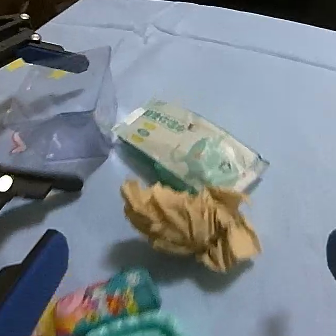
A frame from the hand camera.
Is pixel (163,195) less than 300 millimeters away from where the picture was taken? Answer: Yes.
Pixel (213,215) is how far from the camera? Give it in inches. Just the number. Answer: 5.6
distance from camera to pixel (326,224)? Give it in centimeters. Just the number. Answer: 15.6
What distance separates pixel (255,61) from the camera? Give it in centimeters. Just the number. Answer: 24.7
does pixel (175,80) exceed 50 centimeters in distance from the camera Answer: No.
